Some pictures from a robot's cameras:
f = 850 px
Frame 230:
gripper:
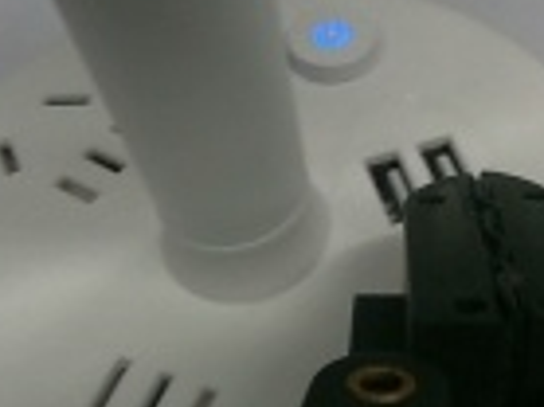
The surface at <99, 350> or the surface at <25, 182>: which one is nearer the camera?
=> surface at <99, 350>
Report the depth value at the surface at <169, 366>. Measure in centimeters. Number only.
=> 11.5
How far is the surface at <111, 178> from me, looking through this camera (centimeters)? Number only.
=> 13.7
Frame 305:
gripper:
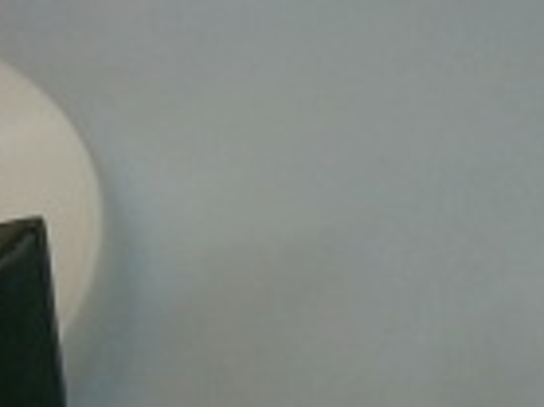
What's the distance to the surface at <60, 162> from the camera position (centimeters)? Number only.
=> 19.7
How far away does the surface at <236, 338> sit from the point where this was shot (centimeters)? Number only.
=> 21.0
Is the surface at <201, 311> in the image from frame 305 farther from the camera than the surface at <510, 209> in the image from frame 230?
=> Yes
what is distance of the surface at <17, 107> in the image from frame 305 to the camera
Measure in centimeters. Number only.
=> 20.4
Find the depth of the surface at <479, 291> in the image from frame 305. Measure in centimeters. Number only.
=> 22.8
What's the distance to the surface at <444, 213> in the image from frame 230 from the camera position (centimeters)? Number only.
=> 9.4
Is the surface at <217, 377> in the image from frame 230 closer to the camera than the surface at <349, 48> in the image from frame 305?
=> Yes
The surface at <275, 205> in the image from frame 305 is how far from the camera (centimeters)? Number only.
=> 23.5
